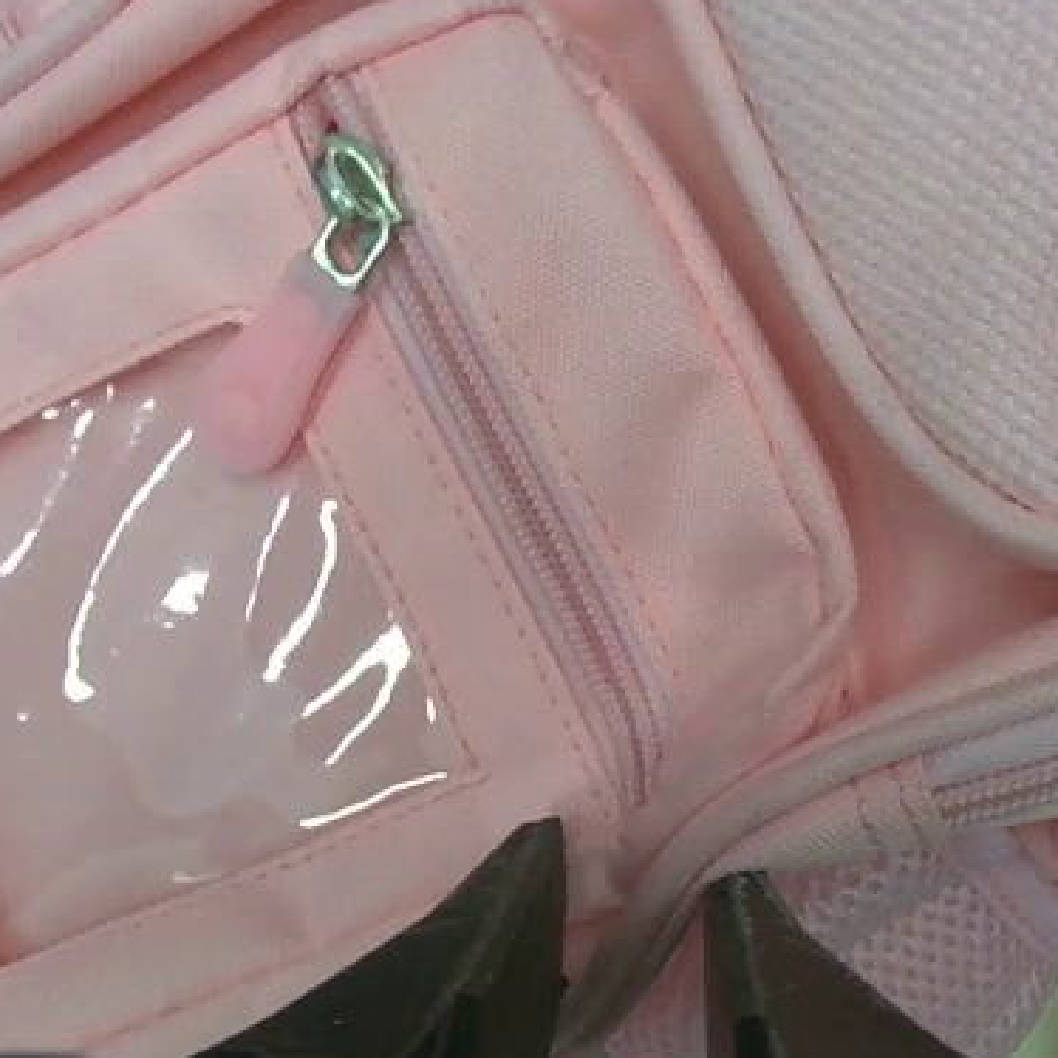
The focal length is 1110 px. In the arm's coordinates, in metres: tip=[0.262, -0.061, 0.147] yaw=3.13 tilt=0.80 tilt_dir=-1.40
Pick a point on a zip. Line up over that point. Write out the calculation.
Zip: pixel (1022, 787)
Going straight down, the gripper lands at: (644, 844)
Gap right in the image ≈ 0.050 m
Gap up in the image ≈ 0.012 m
Image right, in the arm's axes = (cos(yaw), sin(yaw)) = (cos(3.13), sin(3.13)) = (-1.000, 0.012)
Image up, in the arm's axes = (-sin(yaw), cos(yaw)) = (-0.012, -1.000)
Move = gap right × image right + gap up × image up = 0.050 × (-1.000, 0.012) + 0.012 × (-0.012, -1.000) = (-0.050, -0.011) m
Goal = tip + move = (0.262, -0.061) + (-0.050, -0.011) = (0.212, -0.072) m
Length of the move = √((-0.050)² + (-0.011)²) = 0.051 m
Lined up before the move (within 0.02 m)? 0.051 ≥ 0.02, so no
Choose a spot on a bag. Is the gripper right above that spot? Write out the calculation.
Bag: pixel (878, 448)
Going straight down, the gripper lands at: (644, 844)
Gap right in the image ≈ 0.031 m
Gap up in the image ≈ 0.054 m
Image right, in the arm's axes = (cos(yaw), sin(yaw)) = (cos(3.13), sin(3.13)) = (-1.000, 0.012)
Image up, in the arm's axes = (-sin(yaw), cos(yaw)) = (-0.012, -1.000)
Move = gap right × image right + gap up × image up = 0.031 × (-1.000, 0.012) + 0.054 × (-0.012, -1.000) = (-0.032, -0.054) m
Goal = tip + move = (0.262, -0.061) + (-0.032, -0.054) = (0.230, -0.115) m
Length of the move = √((-0.032)² + (-0.054)²) = 0.063 m
Lined up (within 0.02 m)? 0.063 ≥ 0.02, so no
